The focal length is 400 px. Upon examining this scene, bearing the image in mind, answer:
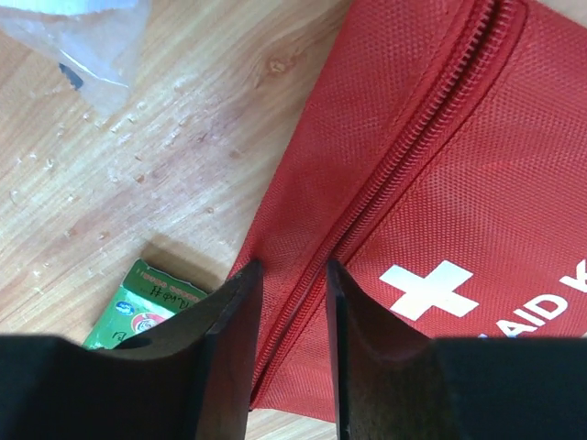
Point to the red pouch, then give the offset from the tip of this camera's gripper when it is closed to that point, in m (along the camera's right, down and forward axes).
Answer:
(521, 183), offset (0.071, -0.030, -0.031)

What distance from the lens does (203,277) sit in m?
0.156

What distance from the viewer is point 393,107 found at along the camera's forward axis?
0.107m

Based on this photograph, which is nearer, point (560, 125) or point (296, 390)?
point (560, 125)

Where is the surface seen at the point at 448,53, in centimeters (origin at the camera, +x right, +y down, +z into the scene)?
(3.9, -4.2, 9.8)

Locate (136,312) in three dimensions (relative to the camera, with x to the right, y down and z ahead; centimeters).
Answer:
(-5.8, 3.4, 14.9)

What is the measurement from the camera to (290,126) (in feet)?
0.389

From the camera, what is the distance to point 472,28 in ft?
0.310

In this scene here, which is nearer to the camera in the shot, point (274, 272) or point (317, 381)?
point (274, 272)

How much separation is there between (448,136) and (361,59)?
3.4 cm

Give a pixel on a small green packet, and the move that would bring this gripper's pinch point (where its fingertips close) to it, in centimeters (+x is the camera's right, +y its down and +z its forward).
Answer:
[144,307], offset (-5.5, 1.4, -0.3)

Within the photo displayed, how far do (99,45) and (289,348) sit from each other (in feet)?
0.422

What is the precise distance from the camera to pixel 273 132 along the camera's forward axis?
120 millimetres

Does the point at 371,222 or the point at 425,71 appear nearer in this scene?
the point at 425,71

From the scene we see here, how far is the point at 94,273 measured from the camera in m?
0.158

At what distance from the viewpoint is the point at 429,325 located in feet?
0.523

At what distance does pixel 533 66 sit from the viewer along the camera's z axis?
0.324ft

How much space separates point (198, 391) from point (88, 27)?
94 mm

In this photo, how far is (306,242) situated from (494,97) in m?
0.072
